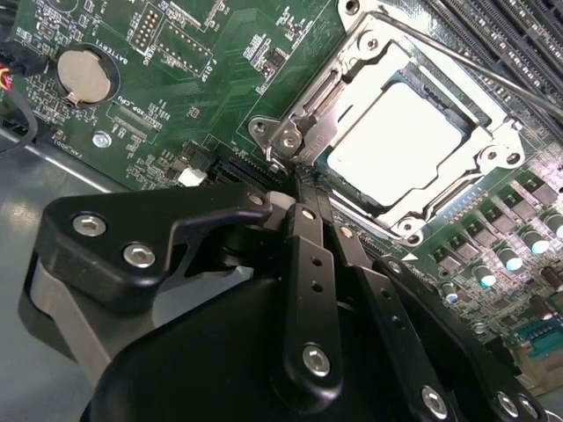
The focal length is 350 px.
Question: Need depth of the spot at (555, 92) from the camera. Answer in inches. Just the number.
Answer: 5.2

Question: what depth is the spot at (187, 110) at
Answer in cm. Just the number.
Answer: 14.3

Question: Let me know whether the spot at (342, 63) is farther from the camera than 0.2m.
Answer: no

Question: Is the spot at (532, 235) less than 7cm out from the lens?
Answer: no

